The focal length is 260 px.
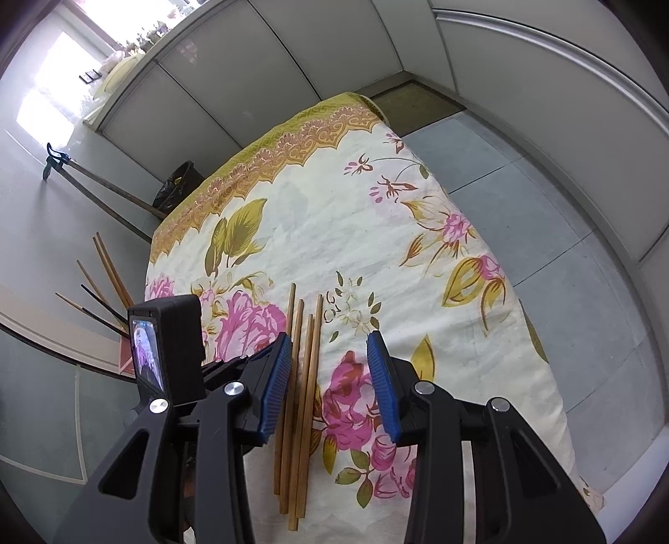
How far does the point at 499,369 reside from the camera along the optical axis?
0.162 m

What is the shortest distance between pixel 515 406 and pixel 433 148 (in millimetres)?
772

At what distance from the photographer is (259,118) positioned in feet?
2.965

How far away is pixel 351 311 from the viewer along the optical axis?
24.9 centimetres

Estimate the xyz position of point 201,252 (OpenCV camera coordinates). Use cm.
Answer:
(-23.1, -4.4, 42.5)

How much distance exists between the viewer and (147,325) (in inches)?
5.12

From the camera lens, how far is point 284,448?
21.2 centimetres

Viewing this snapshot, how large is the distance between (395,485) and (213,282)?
1.187ft

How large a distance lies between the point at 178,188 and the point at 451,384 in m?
0.957

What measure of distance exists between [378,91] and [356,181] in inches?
37.27

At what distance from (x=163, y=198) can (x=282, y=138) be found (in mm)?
769

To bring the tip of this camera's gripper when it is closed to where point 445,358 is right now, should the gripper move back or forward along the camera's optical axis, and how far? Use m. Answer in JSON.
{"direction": "forward", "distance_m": 0.058}

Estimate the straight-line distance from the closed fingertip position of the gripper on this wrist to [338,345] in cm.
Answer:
11.6

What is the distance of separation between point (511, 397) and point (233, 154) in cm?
121.5

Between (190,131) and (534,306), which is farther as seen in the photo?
(190,131)

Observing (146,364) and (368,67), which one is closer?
(146,364)

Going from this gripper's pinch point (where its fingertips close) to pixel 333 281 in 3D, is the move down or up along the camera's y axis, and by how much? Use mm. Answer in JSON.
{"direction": "up", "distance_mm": 32}

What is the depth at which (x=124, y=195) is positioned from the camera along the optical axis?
0.573 m

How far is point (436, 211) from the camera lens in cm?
24.7

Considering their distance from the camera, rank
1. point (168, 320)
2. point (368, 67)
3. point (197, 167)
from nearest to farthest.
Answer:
1. point (168, 320)
2. point (368, 67)
3. point (197, 167)

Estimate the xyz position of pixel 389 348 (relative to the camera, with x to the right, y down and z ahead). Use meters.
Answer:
(0.053, 0.062, 0.215)

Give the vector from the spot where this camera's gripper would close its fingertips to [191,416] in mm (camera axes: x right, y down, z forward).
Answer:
(-44, 7, -66)

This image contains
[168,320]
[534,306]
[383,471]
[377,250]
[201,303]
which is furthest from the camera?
[534,306]

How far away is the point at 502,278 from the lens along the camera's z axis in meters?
0.191

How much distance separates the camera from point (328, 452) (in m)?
0.198

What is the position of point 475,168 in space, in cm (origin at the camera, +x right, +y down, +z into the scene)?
(41.1, -30.5, 59.6)

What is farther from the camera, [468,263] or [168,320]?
[468,263]
